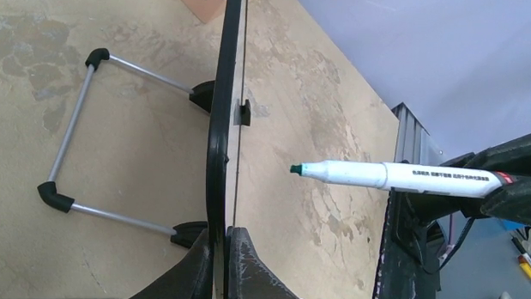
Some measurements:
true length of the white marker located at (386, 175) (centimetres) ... 8
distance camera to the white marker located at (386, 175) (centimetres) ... 13
